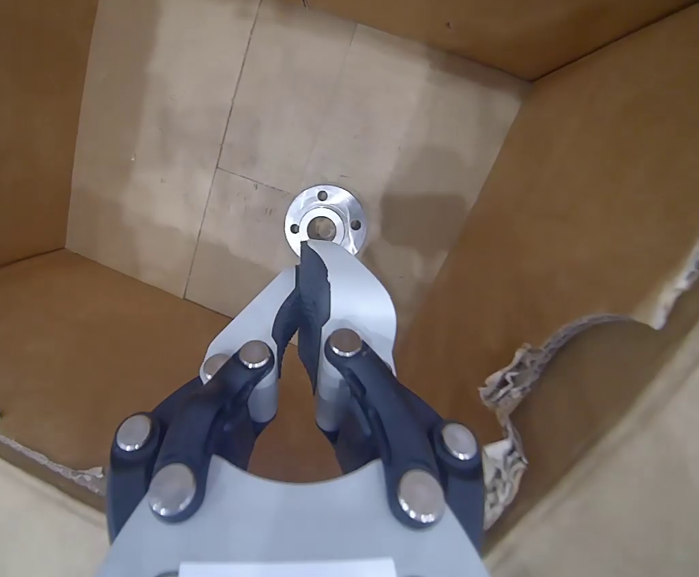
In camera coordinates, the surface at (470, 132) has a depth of 20.4 cm.
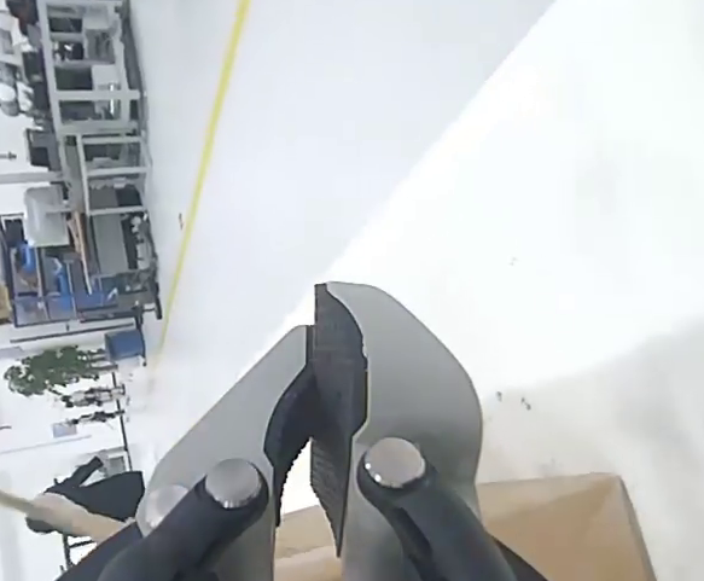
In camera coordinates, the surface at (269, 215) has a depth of 247.0 cm.
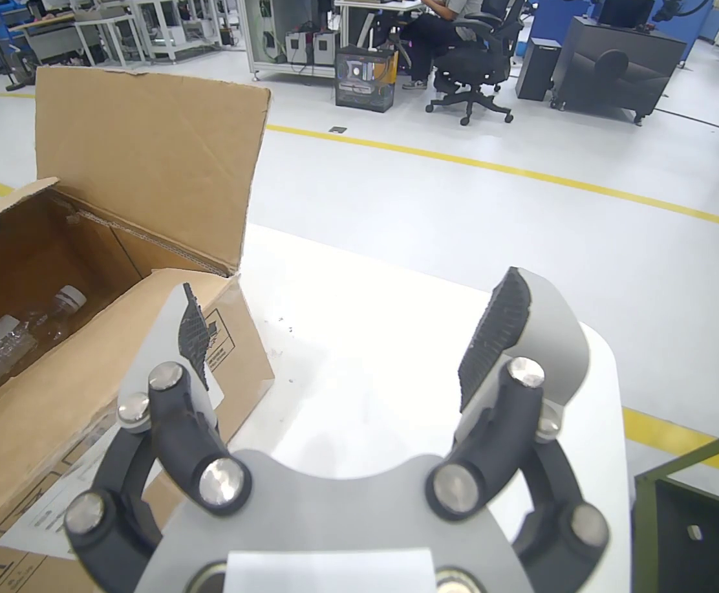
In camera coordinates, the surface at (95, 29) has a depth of 329.9 cm.
